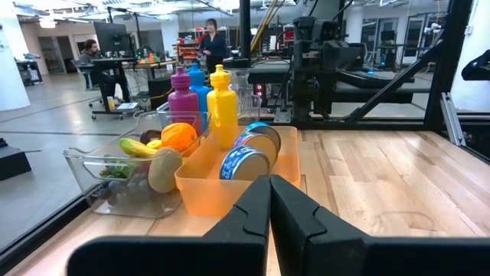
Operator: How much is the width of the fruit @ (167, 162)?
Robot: Best guess: 3.8 cm.
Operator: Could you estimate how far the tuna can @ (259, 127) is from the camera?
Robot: About 50.8 cm from the camera.
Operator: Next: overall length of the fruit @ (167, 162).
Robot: 7.0 cm, roughly.
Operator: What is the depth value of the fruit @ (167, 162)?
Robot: Maybe 39.0 cm.
